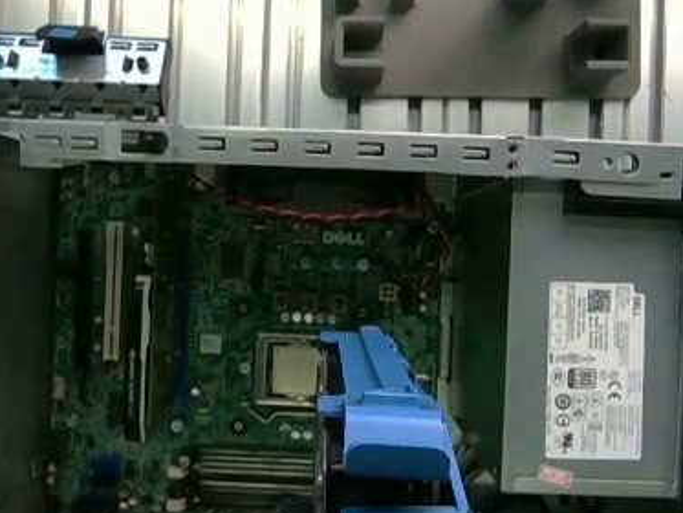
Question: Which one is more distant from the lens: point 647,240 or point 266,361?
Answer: Point 266,361.

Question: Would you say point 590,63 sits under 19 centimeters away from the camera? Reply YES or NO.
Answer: NO.

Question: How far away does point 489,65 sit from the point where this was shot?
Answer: Around 46.6 centimeters.

